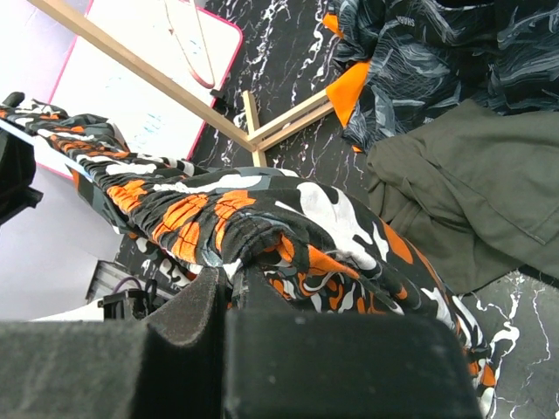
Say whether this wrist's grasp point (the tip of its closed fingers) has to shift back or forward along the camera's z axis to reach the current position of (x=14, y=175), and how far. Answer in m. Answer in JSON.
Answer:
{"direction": "forward", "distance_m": 0.186}

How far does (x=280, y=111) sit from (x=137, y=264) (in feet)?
1.483

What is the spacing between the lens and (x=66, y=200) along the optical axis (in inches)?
31.49

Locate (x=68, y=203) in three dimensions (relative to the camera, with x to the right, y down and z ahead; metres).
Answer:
(-0.466, -0.013, 0.803)

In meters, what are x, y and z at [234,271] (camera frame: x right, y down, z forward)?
(-0.014, 0.019, 0.115)

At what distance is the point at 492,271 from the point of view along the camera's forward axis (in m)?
0.431

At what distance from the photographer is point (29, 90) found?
2.332 ft

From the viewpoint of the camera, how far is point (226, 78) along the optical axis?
825mm

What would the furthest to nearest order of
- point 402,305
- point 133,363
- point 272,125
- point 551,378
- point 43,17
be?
point 43,17 > point 272,125 > point 551,378 > point 402,305 > point 133,363

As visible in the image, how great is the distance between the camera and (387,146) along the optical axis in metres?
0.484

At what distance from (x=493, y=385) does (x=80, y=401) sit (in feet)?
1.528

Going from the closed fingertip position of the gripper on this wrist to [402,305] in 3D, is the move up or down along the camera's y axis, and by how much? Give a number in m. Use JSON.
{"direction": "down", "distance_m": 0.031}

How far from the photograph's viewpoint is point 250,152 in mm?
713

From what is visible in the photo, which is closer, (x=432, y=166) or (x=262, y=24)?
(x=432, y=166)

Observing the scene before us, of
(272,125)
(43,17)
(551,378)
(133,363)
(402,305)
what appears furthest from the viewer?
(43,17)

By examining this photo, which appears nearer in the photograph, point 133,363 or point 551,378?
point 133,363

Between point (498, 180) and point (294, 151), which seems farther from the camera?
point (294, 151)

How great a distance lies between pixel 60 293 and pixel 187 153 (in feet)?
1.458

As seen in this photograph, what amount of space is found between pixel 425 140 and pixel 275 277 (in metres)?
0.355

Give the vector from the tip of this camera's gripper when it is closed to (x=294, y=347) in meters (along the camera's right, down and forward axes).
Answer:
(0.019, -0.007, -0.116)

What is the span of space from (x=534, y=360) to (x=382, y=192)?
0.240 m

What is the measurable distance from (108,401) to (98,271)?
970 mm

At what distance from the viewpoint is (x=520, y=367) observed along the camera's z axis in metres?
0.401

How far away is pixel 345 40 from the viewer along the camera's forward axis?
592mm

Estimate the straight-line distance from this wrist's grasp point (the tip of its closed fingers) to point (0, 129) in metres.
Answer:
0.300

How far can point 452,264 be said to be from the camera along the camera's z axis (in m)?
0.450

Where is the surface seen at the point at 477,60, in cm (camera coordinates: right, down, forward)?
(21.8, -16.5, 43.2)
